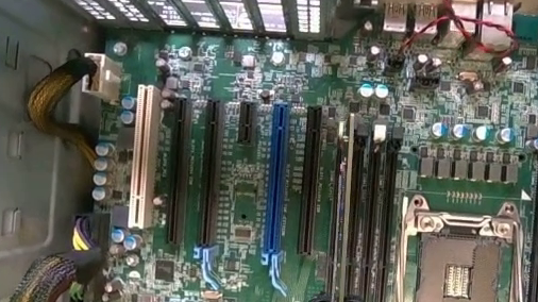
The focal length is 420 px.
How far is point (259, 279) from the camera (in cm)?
26.2
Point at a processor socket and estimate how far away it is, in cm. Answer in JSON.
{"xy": [457, 281], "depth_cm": 25.7}
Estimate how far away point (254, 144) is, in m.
0.261
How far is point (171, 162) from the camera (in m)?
0.255
